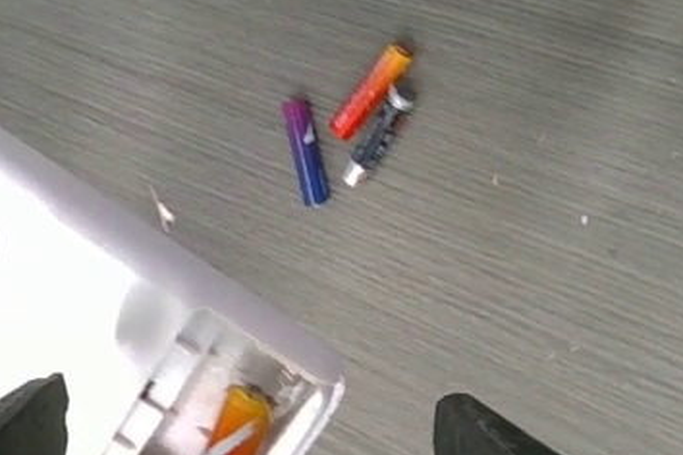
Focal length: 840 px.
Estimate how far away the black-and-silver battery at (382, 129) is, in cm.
31.9
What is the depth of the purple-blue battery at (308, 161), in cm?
33.6
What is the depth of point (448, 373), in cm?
34.6
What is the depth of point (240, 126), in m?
0.36
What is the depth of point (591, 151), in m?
0.28
